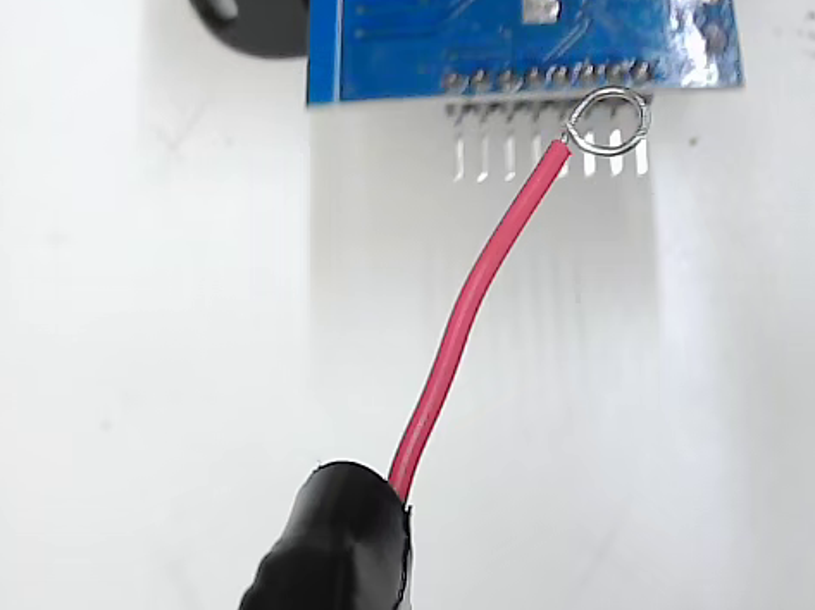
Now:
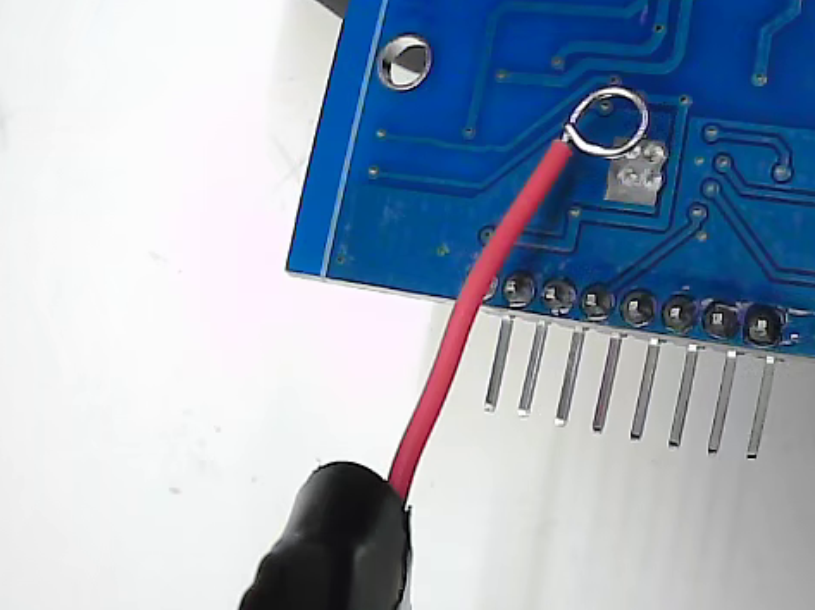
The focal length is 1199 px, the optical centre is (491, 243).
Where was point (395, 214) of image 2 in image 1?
[383, 54]
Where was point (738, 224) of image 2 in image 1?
[612, 22]
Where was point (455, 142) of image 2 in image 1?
[415, 6]
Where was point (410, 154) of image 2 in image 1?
[385, 17]
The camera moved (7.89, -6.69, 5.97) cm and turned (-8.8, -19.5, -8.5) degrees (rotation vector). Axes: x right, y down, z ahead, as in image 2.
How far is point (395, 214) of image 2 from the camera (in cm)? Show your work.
Match in image 1: (383, 54)
Lens distortion: small
With the camera's turn undone = (383, 54) rotated by (8.8, 19.5, 8.5) degrees = (847, -135)
Parallax in x = 847 - 395 = 452 px
Pixels from centre = 847 - 491 = 356 px
Depth = (focal length × move right - pixels from centre × move ahead) / parallax = (1199 × 7.89 - 356 × 5.97) / 452 = (9460.11 - 2125.32) / 452 = 7334.79 / 452 = 16.2 cm
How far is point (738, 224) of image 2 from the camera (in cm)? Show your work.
Match in image 1: (612, 22)
Lens distortion: small
With the camera's turn undone = (612, 22) rotated by (8.8, 19.5, 8.5) degrees = (1125, -155)
Parallax in x = 1125 - 738 = 387 px
Pixels from centre = 1125 - 491 = 634 px
Depth = (focal length × move right - pixels from centre × move ahead) / parallax = (1199 × 7.89 - 634 × 5.97) / 387 = (9460.11 - 3784.98) / 387 = 5675.13 / 387 = 14.7 cm
